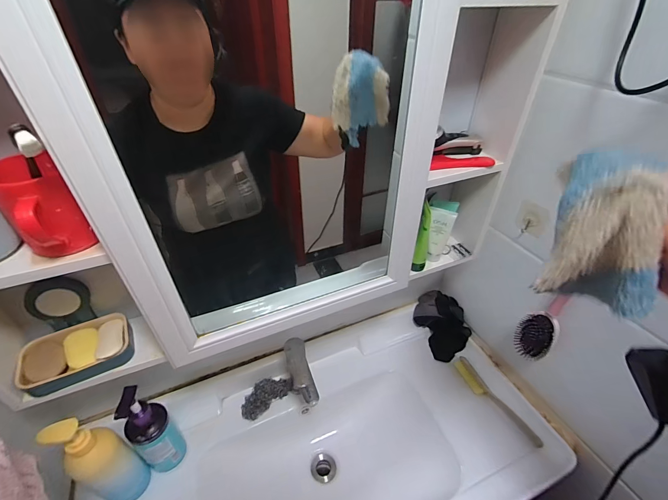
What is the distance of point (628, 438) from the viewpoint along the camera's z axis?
23.09 inches

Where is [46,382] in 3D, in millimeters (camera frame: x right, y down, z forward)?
(-390, 180, 455)

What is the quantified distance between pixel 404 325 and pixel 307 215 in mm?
1281

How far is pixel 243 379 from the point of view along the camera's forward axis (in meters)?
0.785

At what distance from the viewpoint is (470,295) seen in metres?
0.846

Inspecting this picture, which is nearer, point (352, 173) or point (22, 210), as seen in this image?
point (22, 210)

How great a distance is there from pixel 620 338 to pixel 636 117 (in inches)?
13.32

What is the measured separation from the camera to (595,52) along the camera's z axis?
0.487 m

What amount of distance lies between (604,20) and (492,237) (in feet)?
1.267

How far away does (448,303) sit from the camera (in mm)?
890

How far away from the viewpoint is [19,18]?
0.786 ft

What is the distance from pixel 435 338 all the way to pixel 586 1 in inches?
28.62

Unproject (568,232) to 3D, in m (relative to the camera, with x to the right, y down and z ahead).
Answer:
(0.211, -0.015, 0.301)

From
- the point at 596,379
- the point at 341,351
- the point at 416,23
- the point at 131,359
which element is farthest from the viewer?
the point at 341,351

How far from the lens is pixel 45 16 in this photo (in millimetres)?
247

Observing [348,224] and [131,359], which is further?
[348,224]

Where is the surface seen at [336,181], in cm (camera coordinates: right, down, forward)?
(1.7, -41.1, 199.6)

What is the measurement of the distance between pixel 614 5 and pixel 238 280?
896mm

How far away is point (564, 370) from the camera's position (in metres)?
0.665

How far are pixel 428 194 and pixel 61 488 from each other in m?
0.837

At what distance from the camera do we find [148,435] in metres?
0.573

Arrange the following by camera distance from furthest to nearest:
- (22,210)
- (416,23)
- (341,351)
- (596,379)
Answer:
(341,351), (596,379), (416,23), (22,210)

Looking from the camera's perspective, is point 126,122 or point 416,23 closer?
point 416,23
